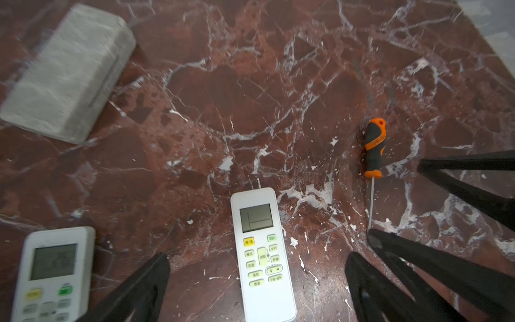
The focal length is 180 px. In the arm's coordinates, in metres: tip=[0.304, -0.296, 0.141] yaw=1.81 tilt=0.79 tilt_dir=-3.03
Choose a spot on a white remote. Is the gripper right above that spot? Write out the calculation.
White remote: pixel (265, 280)
Where the gripper would land: (241, 243)
Offset right in the picture ≈ 0.027 m
Offset up in the picture ≈ -0.034 m
Picture right, in the arm's axes = (cos(yaw), sin(yaw)) = (cos(1.81), sin(1.81)) = (-0.237, 0.972)
Picture up, in the arm's axes = (-sin(yaw), cos(yaw)) = (-0.972, -0.237)
Move = offset right × picture right + offset up × picture up = 0.027 × (-0.237, 0.972) + (-0.034) × (-0.972, -0.237) = (0.027, 0.034) m
Goal = tip + move = (0.304, -0.296) + (0.027, 0.034) = (0.331, -0.262) m
Length of the move = √(0.027² + 0.034²) = 0.043 m
Lined up (within 0.02 m)? 0.043 ≥ 0.02, so no
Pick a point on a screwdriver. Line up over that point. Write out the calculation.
Screwdriver: pixel (376, 129)
Where the gripper would land: (241, 243)
Offset right in the picture ≈ 0.183 m
Offset up in the picture ≈ 0.134 m
Picture right, in the arm's axes = (cos(yaw), sin(yaw)) = (cos(1.81), sin(1.81)) = (-0.237, 0.972)
Picture up, in the arm's axes = (-sin(yaw), cos(yaw)) = (-0.972, -0.237)
Move = offset right × picture right + offset up × picture up = 0.183 × (-0.237, 0.972) + 0.134 × (-0.972, -0.237) = (-0.174, 0.146) m
Goal = tip + move = (0.304, -0.296) + (-0.174, 0.146) = (0.130, -0.150) m
Length of the move = √((-0.174)² + 0.146²) = 0.227 m
Lined up to begin with (within 0.02 m)? 0.227 ≥ 0.02, so no
